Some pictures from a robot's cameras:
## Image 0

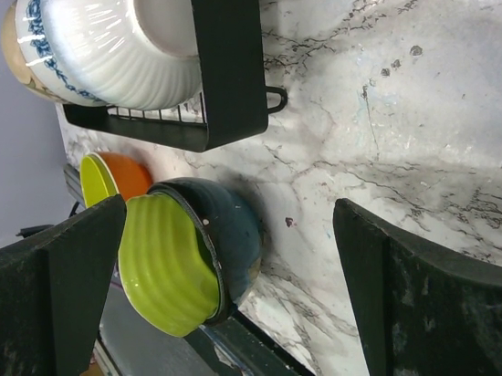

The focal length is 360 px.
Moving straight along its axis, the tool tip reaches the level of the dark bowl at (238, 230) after 2 inches.
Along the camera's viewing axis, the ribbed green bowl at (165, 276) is 9 inches out.
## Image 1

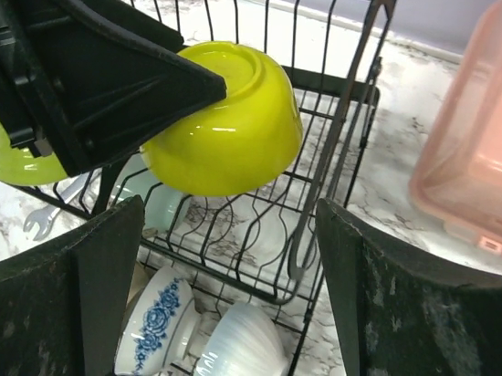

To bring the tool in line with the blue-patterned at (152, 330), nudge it left.
